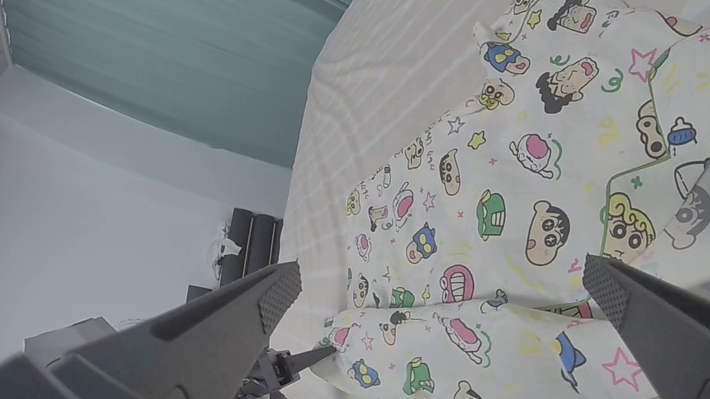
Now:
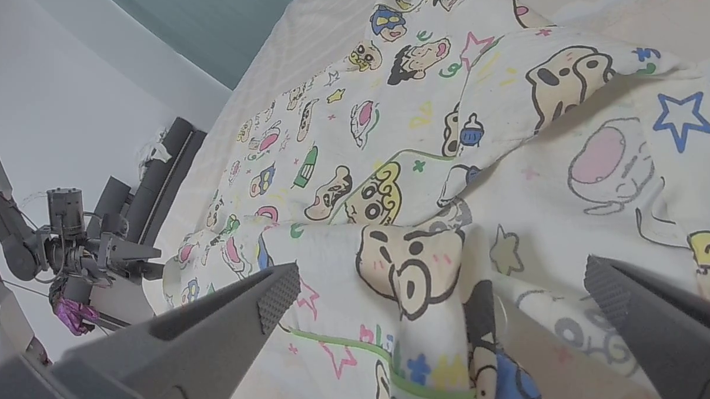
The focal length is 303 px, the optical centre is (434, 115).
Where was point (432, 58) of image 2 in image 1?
[583, 78]
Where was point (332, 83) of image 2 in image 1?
[459, 129]
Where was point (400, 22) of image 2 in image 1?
[516, 53]
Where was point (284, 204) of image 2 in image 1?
[479, 259]
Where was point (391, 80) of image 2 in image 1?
[550, 109]
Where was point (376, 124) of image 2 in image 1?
[562, 152]
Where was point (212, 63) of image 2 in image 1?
[252, 146]
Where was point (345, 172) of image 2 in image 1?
[546, 205]
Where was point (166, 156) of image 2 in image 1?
[236, 249]
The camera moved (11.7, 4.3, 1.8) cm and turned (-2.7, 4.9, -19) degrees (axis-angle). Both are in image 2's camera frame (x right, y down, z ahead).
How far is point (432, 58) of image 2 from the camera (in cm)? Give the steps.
Same point in image 1: (583, 78)
Lens distortion: too large to triangulate
Depth ≈ 24.1 cm
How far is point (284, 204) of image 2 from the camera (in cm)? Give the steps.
Same point in image 1: (479, 259)
Lens distortion: too large to triangulate
Depth ≈ 27.2 cm
